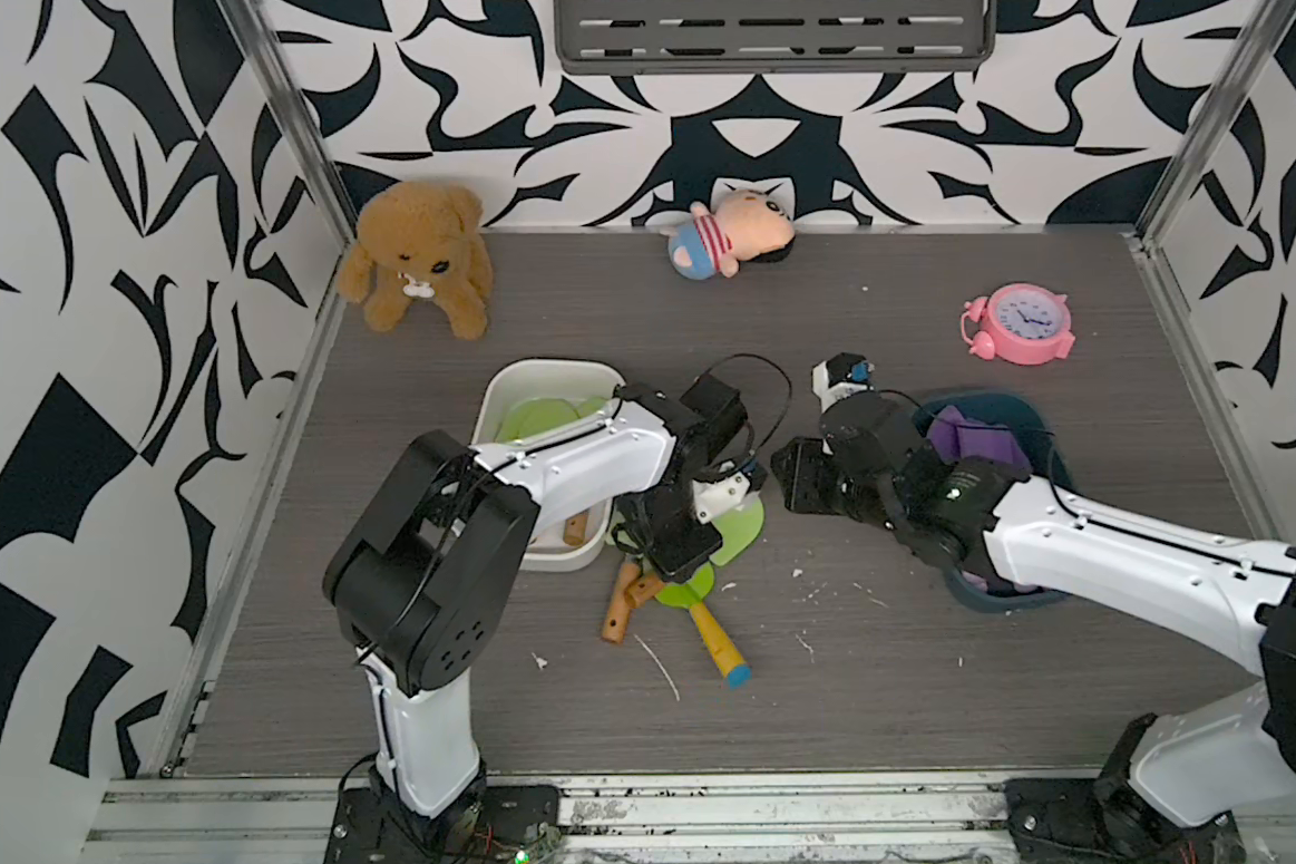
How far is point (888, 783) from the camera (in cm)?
79.0
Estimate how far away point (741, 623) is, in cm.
87.8
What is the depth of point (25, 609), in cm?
69.7
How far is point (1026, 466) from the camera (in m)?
0.964
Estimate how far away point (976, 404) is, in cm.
98.8
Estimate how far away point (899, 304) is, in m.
1.147
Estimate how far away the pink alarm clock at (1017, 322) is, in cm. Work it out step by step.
Actual span ≈ 11.1 cm
Edge pixels: (1017, 279), (1017, 365)
Span in pixels = 365 − 279 = 86 px
Focal length ≈ 840 px
Depth = focal length × actual span ÷ span in pixels = 840 × 11.1 ÷ 86 = 108.4 cm
